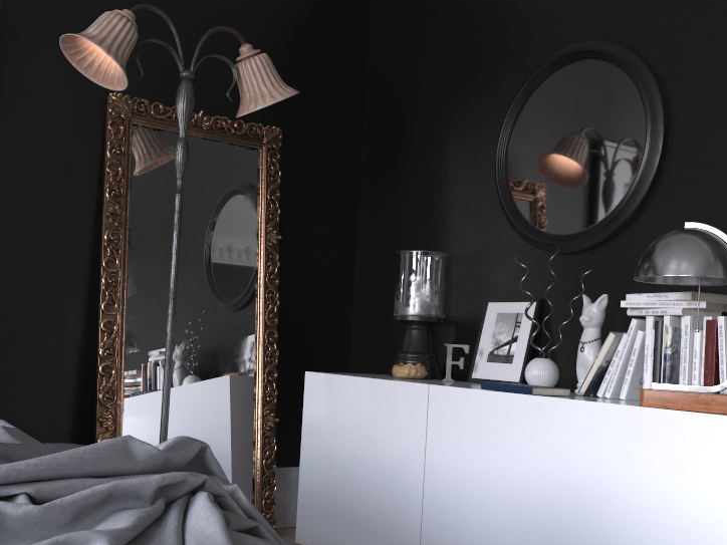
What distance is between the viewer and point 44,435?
13.5 feet

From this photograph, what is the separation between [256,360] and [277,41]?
1768 mm

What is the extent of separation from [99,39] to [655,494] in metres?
2.65

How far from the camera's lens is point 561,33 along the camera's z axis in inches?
163

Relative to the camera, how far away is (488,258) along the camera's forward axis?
436 cm

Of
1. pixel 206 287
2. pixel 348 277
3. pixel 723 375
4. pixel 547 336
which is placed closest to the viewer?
pixel 723 375

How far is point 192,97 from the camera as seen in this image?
3.87 m

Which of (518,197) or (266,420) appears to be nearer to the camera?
(518,197)

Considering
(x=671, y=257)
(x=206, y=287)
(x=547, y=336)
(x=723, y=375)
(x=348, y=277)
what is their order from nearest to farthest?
(x=671, y=257) < (x=723, y=375) < (x=547, y=336) < (x=206, y=287) < (x=348, y=277)

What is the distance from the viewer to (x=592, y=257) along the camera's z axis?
3857 millimetres

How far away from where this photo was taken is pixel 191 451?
7.01ft

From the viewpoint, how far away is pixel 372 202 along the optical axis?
16.9 feet

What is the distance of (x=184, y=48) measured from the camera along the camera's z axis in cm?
462

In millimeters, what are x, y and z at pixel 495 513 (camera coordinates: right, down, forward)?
(485, 887, 3261)

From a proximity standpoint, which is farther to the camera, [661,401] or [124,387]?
[124,387]

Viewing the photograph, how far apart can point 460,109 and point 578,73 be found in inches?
30.9

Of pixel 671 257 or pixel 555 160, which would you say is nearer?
pixel 671 257

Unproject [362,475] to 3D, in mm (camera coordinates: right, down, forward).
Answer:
(-2, 901, 3918)

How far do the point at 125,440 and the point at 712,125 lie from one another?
2559 millimetres

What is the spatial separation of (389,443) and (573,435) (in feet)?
3.27

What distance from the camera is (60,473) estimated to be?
181cm

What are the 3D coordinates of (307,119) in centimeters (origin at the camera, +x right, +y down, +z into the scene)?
(-32, -86, 507)

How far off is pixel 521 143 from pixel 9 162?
237cm
